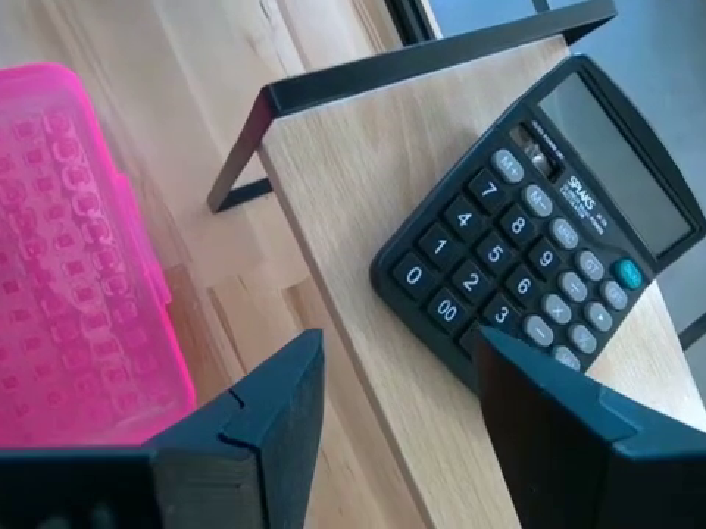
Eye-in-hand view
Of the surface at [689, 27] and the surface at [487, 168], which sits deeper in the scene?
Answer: the surface at [689, 27]
